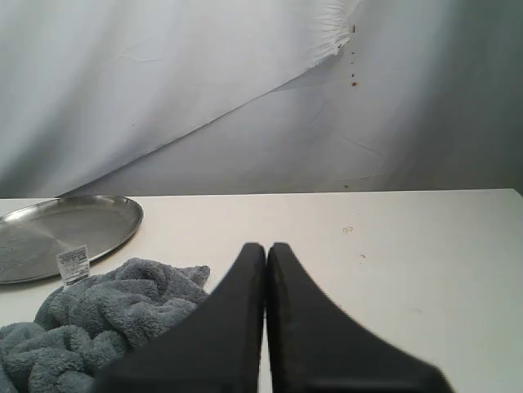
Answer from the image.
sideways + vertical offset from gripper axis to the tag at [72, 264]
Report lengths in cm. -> 19.9 centimeters left; 16.1 centimeters down.
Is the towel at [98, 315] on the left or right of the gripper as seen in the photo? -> Left.
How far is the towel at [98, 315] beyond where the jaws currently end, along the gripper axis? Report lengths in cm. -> 19.1 centimeters.
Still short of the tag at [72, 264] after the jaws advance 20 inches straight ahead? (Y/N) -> N.
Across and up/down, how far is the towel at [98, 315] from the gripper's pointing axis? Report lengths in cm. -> 14.0 centimeters left; 16.0 centimeters down.
